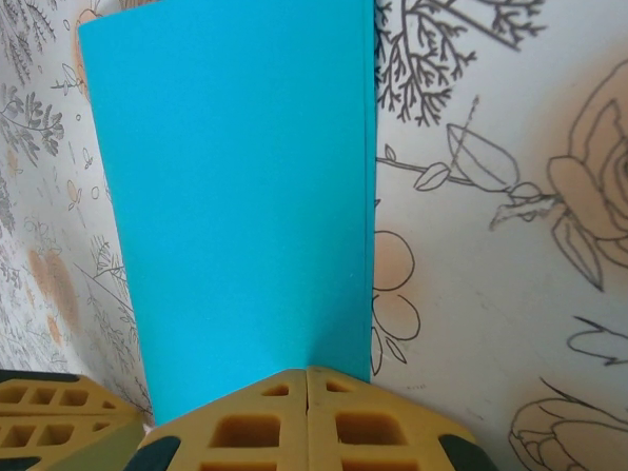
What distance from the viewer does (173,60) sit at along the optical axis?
0.09 m

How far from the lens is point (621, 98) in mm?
45

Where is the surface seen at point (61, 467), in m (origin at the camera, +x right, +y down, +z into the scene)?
(-0.085, 0.078, 0.137)

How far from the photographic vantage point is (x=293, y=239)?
84 millimetres

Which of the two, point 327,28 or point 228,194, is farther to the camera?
point 228,194

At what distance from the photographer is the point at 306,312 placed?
0.287ft

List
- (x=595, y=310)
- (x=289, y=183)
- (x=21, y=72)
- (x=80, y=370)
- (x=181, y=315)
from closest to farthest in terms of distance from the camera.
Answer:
(x=595, y=310) → (x=289, y=183) → (x=181, y=315) → (x=21, y=72) → (x=80, y=370)

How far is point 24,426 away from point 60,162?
4.06 inches

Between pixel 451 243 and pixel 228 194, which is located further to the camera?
pixel 228 194

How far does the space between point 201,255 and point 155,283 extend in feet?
0.11

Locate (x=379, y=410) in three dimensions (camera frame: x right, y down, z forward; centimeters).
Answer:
(1.1, 3.0, 7.2)

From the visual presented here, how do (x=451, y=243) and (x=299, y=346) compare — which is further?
(x=299, y=346)

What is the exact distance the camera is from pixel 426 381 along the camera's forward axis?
0.237 ft

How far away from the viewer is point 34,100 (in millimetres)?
174

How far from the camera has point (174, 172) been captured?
10.6 cm

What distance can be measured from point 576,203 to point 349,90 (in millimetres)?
36

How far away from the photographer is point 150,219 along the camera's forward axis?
0.402 feet

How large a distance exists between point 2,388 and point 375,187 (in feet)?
0.59

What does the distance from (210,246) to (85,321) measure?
0.14 m

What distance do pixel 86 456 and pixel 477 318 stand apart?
0.491 feet

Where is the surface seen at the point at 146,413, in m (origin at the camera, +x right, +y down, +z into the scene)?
(-0.073, 0.077, 0.178)

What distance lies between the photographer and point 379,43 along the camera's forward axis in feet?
0.20

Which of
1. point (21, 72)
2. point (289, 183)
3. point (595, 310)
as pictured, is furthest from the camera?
point (21, 72)
